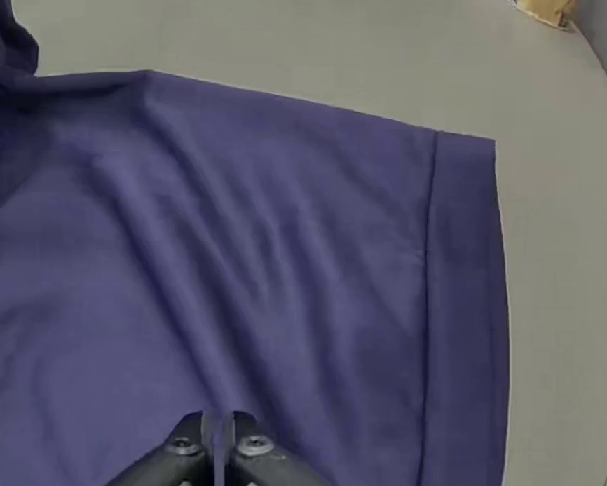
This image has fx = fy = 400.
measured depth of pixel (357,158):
292 mm
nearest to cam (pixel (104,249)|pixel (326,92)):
Pixel (104,249)
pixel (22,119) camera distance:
272 mm
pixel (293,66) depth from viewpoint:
355 mm
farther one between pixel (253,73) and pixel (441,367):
Pixel (253,73)
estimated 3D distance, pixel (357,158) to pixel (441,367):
157 mm
